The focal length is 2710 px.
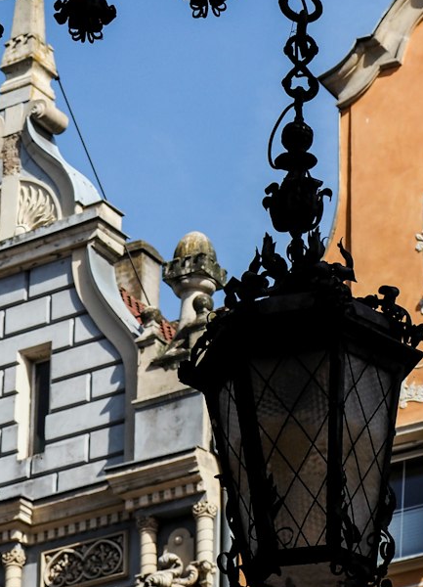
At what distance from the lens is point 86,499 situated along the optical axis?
19883mm

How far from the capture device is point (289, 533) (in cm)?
720

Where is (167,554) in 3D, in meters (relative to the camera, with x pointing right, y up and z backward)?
(-0.31, -1.84, -19.22)

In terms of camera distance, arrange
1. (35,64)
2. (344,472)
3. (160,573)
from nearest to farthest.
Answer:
(344,472)
(160,573)
(35,64)

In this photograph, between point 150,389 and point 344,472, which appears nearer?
point 344,472

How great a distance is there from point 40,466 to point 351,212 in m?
3.06

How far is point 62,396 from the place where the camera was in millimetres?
20756

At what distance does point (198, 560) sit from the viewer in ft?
62.6

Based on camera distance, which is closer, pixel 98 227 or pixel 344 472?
pixel 344 472

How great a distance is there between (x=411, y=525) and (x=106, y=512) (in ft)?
8.42

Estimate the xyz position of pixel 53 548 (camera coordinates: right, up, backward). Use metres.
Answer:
(-1.17, -1.87, -20.05)

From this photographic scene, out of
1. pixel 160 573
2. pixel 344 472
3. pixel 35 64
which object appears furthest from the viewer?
pixel 35 64

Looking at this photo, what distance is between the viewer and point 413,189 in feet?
63.8

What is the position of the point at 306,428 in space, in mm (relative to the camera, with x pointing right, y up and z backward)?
(252, -356, -7221)

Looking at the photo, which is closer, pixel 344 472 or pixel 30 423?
pixel 344 472

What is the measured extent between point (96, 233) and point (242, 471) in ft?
45.7

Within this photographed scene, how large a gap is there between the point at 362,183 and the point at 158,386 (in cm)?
213

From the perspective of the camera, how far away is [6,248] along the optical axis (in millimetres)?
21686

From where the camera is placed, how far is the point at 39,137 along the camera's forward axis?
2224 centimetres

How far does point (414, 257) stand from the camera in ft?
62.8

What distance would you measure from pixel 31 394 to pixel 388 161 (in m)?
3.53

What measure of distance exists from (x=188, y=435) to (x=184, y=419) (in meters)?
0.16

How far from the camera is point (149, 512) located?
19.4 metres
